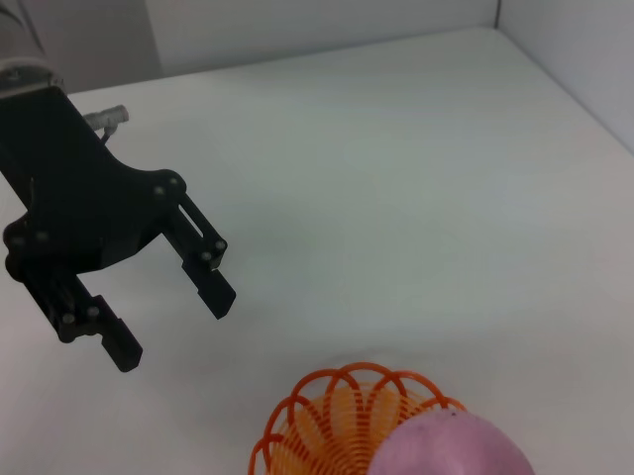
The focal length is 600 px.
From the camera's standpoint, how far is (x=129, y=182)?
0.272m

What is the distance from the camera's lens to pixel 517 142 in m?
0.554

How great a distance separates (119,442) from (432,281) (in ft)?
0.763

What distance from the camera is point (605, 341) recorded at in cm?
39.1

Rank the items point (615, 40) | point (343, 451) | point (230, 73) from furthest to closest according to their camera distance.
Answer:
point (230, 73), point (615, 40), point (343, 451)

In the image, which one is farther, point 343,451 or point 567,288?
point 567,288

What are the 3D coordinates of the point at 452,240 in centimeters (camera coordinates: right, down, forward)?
(10.0, 0.2, 46.6)

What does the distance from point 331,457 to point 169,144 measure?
365 millimetres

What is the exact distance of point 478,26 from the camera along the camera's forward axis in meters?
0.736

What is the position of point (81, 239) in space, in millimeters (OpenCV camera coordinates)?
(-101, 0, 254)

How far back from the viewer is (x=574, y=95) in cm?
60.8

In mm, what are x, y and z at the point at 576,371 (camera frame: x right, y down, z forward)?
(157, 82, 376)

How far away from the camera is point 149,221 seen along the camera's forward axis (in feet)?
0.883

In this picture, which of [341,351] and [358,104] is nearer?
[341,351]

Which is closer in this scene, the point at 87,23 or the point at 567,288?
the point at 567,288

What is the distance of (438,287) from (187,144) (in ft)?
0.955

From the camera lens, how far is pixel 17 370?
40.1 cm

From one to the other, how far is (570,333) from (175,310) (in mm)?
270

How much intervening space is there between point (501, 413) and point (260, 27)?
49.9cm

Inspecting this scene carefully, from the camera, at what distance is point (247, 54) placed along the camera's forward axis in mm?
697

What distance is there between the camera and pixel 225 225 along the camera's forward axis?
0.495m

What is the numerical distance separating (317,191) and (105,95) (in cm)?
29.6

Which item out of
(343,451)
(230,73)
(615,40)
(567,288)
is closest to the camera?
(343,451)
